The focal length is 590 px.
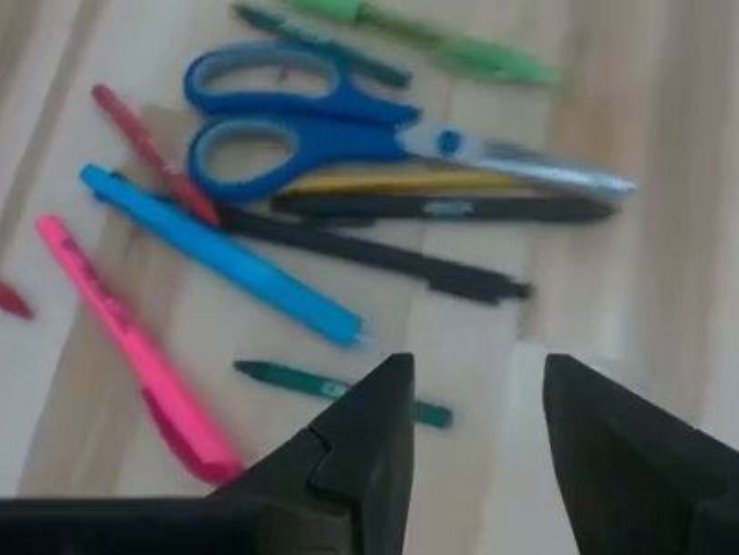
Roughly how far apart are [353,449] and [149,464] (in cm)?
19.3

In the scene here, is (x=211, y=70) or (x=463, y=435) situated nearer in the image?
(x=463, y=435)

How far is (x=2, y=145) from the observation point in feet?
0.884

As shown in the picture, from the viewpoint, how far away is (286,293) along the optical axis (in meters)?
0.236

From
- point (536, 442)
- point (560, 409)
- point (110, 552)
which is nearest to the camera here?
point (110, 552)

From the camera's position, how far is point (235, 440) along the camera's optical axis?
0.236 metres

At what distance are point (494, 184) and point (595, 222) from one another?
46mm

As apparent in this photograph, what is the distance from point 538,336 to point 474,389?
3.4 cm

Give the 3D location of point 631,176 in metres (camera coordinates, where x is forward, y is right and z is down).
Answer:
(0.250, 0.115, -0.044)

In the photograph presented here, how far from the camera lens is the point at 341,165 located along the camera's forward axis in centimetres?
25.4

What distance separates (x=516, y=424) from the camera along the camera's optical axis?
23.0 cm

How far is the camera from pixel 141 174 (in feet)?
0.858

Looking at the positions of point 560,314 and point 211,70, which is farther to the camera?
point 211,70

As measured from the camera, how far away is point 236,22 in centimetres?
27.7

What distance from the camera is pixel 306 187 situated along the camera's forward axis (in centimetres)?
25.2

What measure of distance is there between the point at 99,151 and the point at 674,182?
0.819 feet

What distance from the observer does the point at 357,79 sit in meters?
0.266

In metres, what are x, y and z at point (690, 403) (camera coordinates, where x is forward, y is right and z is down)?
(0.227, 0.129, 0.051)

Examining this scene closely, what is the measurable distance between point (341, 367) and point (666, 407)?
13.1cm

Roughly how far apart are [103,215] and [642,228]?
22.8 cm

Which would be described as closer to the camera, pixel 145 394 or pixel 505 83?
pixel 145 394

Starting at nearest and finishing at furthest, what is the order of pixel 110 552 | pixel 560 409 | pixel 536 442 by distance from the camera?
1. pixel 110 552
2. pixel 560 409
3. pixel 536 442

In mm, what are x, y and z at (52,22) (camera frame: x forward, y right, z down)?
(282, -143, -116)
